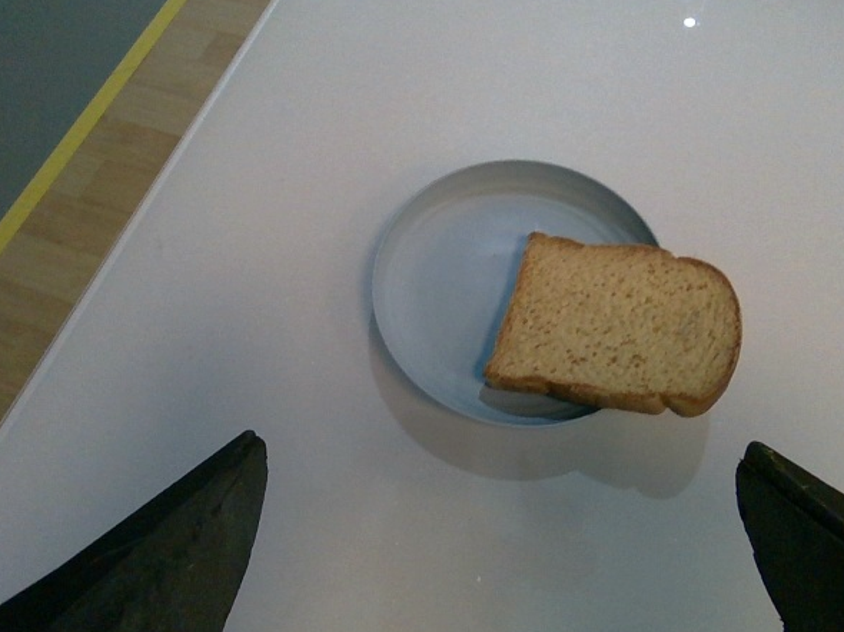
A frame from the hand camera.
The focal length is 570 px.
[request] What is the depth gap between the gripper fingertips and the plate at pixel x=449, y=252, along the approach direction only?
[reply] 30.4 cm
[request] can u tell if the bread is left or right of gripper
[reply] Right
[request] depth from camera for the bread
[reply] 34.9 cm
[request] How far is the plate displaced sideways from the gripper fingers?
[reply] Left: 0.6 cm
